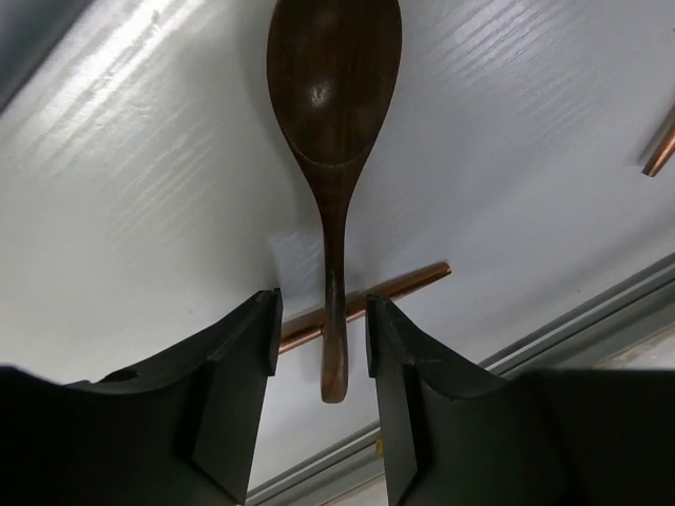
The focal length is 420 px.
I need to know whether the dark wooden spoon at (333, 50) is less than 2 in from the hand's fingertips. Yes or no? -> no
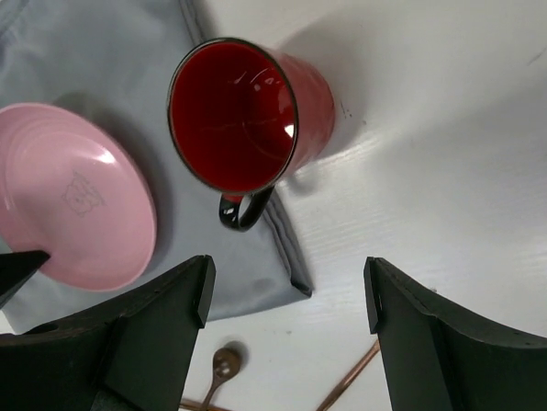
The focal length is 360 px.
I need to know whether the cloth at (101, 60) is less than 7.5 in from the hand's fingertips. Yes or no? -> no
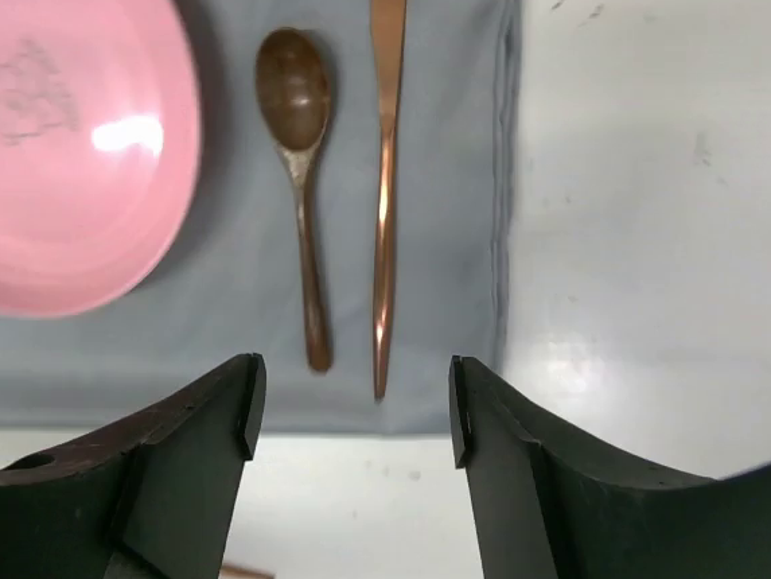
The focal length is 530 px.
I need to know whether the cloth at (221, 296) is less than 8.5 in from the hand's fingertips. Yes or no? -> yes
